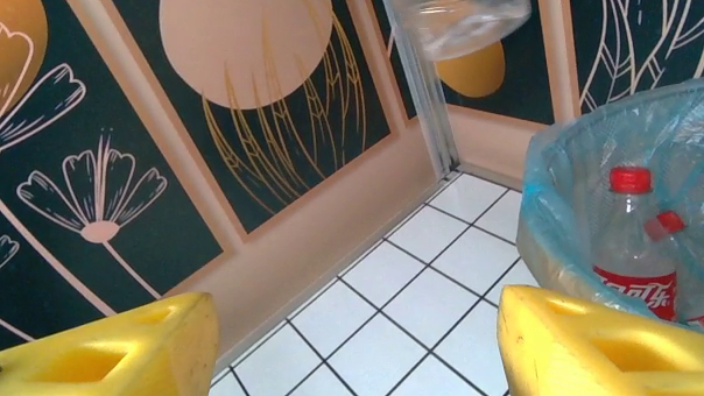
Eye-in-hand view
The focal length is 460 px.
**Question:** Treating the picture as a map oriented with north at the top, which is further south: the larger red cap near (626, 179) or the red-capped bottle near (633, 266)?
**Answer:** the red-capped bottle

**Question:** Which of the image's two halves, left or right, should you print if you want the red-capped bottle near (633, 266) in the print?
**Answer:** right

